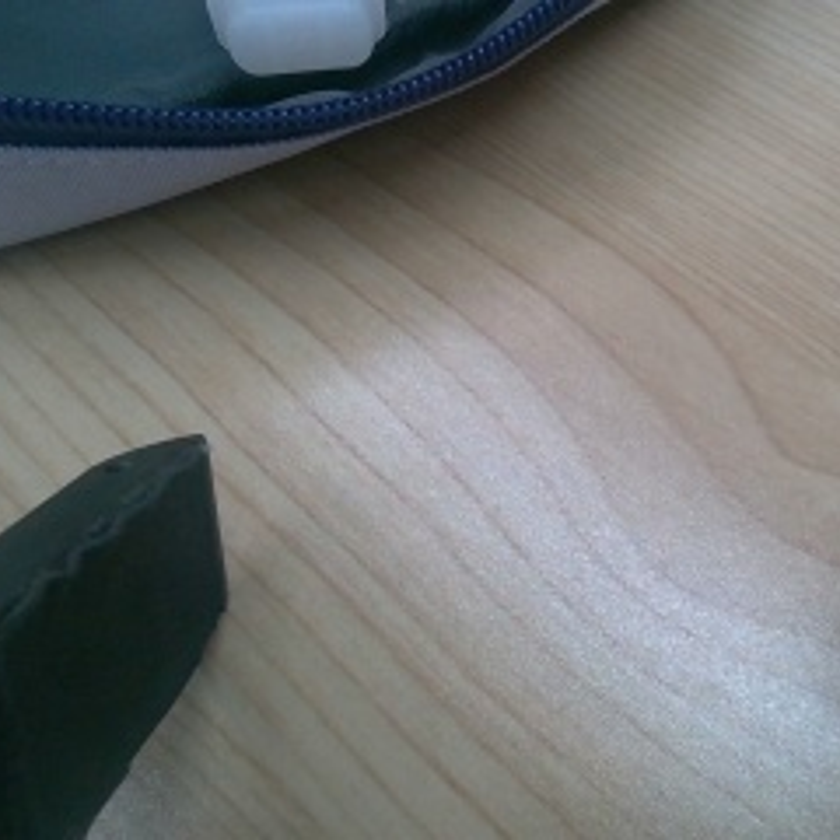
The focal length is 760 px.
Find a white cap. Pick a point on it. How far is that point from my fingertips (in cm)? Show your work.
Where the fingertips would meet: at (583, 463), depth ≈ 11.2 cm
White cap: at (285, 36), depth ≈ 10.7 cm
Forward = object depth − fingertip depth = 10.7 − 11.2 = -0.5 cm
Right of the fingertips ≈ -4.3 cm
Down from the fingertips ≈ -6.1 cm
Total distance = √(forward² + right² + down²) = √((-0.5)² + (-4.3)² + (-6.1)²) = 7.5 cm
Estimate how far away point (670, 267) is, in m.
0.119
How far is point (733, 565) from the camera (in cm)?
9.8
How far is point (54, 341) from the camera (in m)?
0.113
